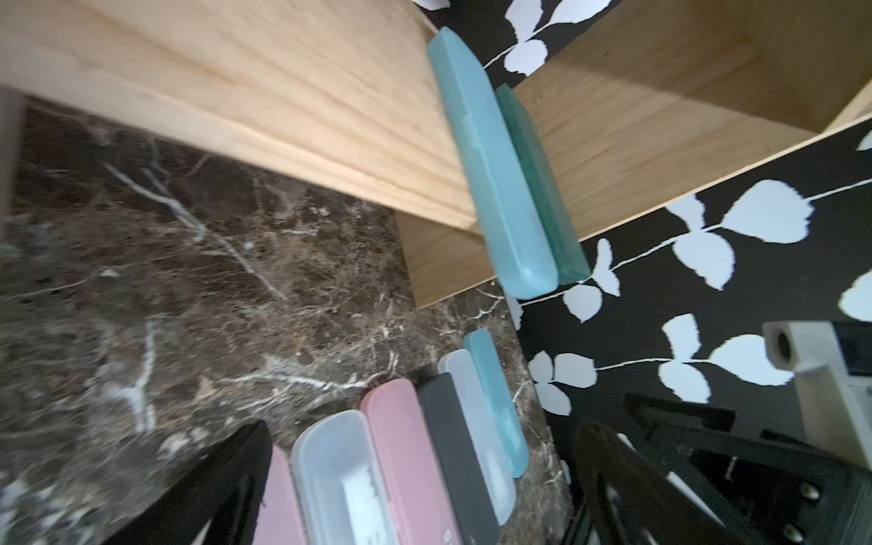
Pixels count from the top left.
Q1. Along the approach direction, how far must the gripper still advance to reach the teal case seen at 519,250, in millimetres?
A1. 107 millimetres in the pointing direction.

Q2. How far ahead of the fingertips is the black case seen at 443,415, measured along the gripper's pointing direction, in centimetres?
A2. Something like 20.5 centimetres.

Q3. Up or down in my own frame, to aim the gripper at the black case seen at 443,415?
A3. It's down.

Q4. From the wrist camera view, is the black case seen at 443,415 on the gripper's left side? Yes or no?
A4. no

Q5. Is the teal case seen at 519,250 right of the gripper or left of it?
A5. Easy: right.

